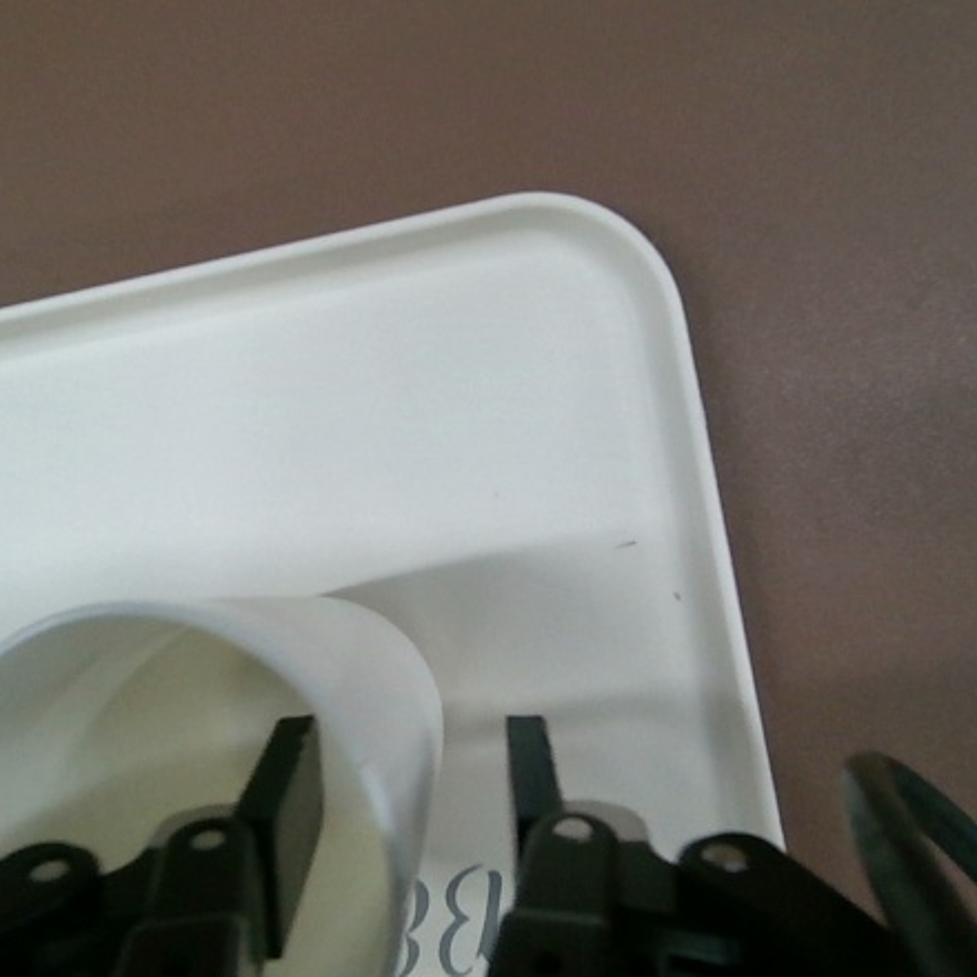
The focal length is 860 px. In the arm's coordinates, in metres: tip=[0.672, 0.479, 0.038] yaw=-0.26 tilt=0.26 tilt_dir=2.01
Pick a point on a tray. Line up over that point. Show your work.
Tray: at (427, 420)
Spot straight below the gripper: (408, 760)
Error right in the picture ≈ -0.003 m
Error up in the picture ≈ 0.069 m
Picture right, in the arm's axes = (cos(yaw), sin(yaw)) = (cos(-0.26), sin(-0.26)) = (0.966, -0.257)
Picture up, in the arm's axes = (-sin(yaw), cos(yaw)) = (0.257, 0.966)
Move = error right × picture right + error up × picture up = -0.003 × (0.966, -0.257) + 0.069 × (0.257, 0.966) = (0.015, 0.067) m
New position = tip + move = (0.672, 0.479) + (0.015, 0.067) = (0.687, 0.546) m
Distance to move = √(0.015² + 0.067²) = 0.069 m
Already lined up (within 0.02 m)? 0.069 ≥ 0.02, so no
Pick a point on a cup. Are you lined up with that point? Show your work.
Cup: at (112, 720)
Spot straight below the gripper: (408, 760)
Error right in the picture ≈ -0.063 m
Error up in the picture ≈ 0.005 m
Picture right, in the arm's axes = (cos(yaw), sin(yaw)) = (cos(-0.26), sin(-0.26)) = (0.966, -0.257)
Picture up, in the arm's axes = (-sin(yaw), cos(yaw)) = (0.257, 0.966)
Move = error right × picture right + error up × picture up = -0.063 × (0.966, -0.257) + 0.005 × (0.257, 0.966) = (-0.060, 0.021) m
New position = tip + move = (0.672, 0.479) + (-0.060, 0.021) = (0.612, 0.500) m
Distance to move = √((-0.060)² + 0.021²) = 0.064 m
Lined up (within 0.02 m)? 0.064 ≥ 0.02, so no
